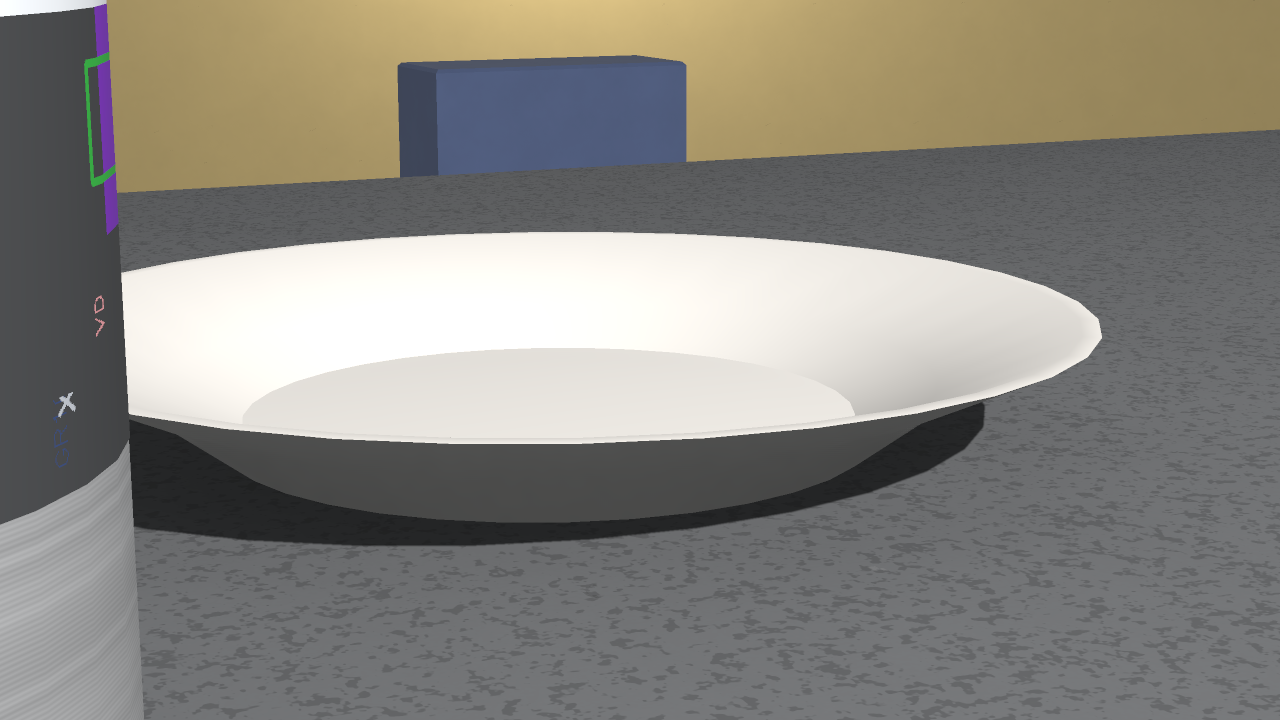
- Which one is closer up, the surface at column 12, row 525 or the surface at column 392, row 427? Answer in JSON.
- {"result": "surface at column 12, row 525"}
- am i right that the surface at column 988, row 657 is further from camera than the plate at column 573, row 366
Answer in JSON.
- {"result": false}
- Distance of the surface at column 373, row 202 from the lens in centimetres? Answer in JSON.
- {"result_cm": 63.1}
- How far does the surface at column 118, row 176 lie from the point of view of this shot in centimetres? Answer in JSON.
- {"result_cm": 338.1}
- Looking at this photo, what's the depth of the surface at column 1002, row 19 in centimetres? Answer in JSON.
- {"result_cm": 347.4}
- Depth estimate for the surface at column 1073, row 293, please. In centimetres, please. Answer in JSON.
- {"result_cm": 47.6}
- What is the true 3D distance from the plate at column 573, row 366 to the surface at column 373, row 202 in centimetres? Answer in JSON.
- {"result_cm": 26.4}
